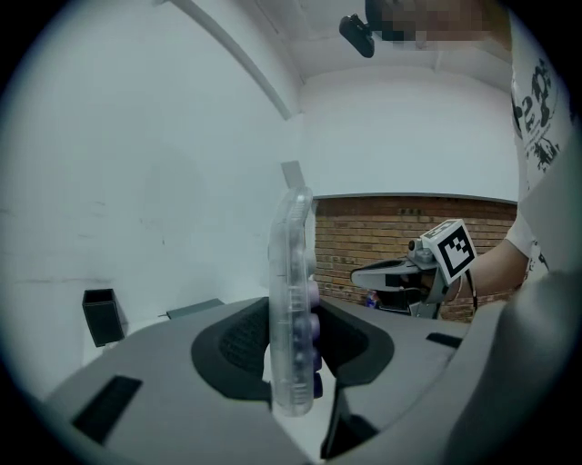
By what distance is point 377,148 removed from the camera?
0.933 meters

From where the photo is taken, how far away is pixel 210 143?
501 millimetres

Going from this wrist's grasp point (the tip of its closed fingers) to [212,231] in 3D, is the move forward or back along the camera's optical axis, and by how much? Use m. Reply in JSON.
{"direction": "forward", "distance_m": 0.446}

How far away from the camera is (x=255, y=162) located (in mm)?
785

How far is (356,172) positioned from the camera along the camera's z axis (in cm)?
101.1

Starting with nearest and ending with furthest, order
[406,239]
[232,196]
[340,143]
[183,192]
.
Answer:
1. [183,192]
2. [232,196]
3. [406,239]
4. [340,143]

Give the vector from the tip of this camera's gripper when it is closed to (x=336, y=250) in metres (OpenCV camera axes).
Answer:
(0.399, 0.112, 1.093)

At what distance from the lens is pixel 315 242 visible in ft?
4.267

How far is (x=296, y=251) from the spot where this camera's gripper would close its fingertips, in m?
0.047

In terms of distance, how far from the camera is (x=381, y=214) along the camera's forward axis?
1.048 metres

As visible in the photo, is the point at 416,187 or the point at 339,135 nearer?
the point at 416,187

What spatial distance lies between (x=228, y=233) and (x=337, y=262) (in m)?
0.949

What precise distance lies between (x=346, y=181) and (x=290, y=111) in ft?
2.720

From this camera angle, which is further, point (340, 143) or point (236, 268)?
point (340, 143)

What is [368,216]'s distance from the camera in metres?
1.096

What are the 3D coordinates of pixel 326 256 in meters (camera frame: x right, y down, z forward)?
(0.317, 0.230, 1.246)

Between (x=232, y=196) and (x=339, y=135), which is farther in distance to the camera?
(x=339, y=135)

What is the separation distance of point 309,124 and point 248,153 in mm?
907

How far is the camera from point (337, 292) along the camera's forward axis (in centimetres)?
116.7

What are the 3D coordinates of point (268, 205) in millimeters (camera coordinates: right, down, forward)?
(-159, -181, 926)

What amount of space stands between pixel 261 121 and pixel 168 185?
76.6 centimetres

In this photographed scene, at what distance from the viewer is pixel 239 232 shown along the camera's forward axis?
0.702 meters

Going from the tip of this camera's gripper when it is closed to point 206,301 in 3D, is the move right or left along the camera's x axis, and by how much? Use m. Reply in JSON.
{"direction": "left", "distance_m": 0.383}

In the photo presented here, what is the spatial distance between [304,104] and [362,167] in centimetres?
106.4

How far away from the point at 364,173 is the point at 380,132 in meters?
0.453

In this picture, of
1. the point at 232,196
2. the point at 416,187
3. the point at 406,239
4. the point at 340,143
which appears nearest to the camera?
the point at 232,196

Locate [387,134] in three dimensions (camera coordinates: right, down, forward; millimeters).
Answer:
(826, -839, 894)
